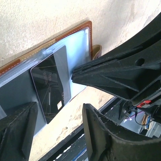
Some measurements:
Work out how far left or right the dark credit card at (51, 88) is from the claw. Reply in plain English.
Answer:
Probably 9 mm to the left.
Teleop check — nudging the hand 60 mm forward, would it still be short of the dark credit card at (51, 88)?
Answer:
no
